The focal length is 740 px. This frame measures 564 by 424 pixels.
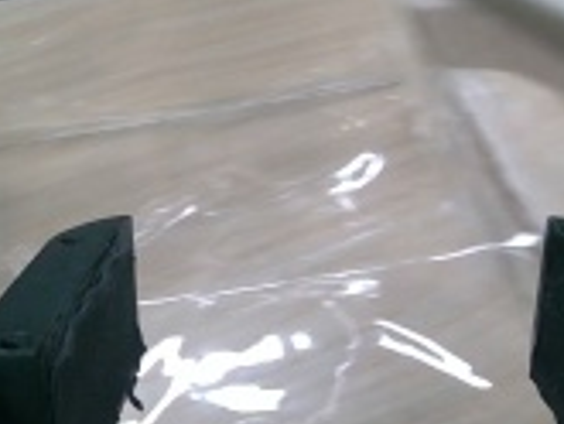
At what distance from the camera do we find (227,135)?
0.340 meters

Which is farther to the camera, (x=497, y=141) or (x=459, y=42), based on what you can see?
(x=459, y=42)

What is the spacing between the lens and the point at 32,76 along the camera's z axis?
14.31 inches

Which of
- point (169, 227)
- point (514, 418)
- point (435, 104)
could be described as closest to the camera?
point (514, 418)

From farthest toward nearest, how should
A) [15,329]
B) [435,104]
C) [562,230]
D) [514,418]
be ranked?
[435,104], [514,418], [562,230], [15,329]

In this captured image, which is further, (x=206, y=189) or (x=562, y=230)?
(x=206, y=189)

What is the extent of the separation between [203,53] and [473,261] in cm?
16.8

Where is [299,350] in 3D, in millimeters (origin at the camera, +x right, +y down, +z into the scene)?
(6, 52, 278)

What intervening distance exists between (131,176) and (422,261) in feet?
0.428

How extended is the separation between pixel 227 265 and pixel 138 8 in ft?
0.543

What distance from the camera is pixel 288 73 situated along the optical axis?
0.361m

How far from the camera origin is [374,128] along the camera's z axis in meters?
0.340

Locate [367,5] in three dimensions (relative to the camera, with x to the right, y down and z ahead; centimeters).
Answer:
(4.4, -10.7, 38.9)

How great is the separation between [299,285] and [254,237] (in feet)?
0.095

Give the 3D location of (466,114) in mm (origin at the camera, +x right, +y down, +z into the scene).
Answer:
(85, -45, 344)

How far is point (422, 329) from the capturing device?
282mm

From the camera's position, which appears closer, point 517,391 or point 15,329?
point 15,329

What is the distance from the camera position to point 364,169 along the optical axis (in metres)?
0.327

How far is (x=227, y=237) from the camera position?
0.307 meters

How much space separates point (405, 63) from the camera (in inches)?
14.31

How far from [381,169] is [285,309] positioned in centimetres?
8.0

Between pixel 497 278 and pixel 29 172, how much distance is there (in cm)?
20.5

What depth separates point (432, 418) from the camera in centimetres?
26.2
